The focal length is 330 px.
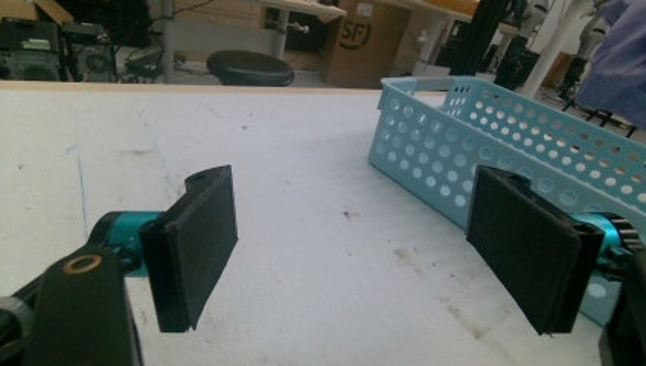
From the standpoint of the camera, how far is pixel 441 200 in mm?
292

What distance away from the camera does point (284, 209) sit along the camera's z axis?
0.251 m

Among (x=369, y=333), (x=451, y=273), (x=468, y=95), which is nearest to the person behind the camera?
(x=369, y=333)

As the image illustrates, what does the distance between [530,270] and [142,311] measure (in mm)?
169

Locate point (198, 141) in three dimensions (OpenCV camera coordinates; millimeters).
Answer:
(-115, -39, 307)

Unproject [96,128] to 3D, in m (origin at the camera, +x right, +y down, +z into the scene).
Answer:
(-0.196, -0.047, 0.285)

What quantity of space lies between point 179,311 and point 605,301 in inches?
10.57

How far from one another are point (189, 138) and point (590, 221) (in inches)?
11.84

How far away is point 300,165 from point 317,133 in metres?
0.079

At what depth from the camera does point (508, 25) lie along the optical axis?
7.187 ft

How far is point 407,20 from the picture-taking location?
2.485 metres

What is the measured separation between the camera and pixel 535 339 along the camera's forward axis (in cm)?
20.3

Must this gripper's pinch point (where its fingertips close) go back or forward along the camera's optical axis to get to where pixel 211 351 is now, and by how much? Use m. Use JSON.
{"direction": "forward", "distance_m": 0.041}

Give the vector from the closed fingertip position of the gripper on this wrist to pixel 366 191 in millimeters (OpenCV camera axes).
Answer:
(29, 0, 185)

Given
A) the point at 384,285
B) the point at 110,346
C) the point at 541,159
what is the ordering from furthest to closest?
the point at 541,159
the point at 384,285
the point at 110,346

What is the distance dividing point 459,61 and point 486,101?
117.6cm

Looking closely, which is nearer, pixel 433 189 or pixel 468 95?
pixel 433 189

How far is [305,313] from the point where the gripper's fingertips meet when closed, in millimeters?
97

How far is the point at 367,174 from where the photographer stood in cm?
32.6

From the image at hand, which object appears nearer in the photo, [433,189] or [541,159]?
[433,189]

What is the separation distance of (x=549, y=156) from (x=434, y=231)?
7.82 inches

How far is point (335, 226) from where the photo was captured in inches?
9.81

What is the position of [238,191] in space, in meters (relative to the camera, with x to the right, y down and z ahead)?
(-0.066, 0.007, 0.258)

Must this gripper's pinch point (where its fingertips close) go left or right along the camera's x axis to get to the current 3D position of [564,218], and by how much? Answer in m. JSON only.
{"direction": "right", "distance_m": 0.043}

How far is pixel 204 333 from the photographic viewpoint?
0.528 ft

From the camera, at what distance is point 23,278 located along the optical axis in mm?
164

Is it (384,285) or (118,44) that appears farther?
(118,44)
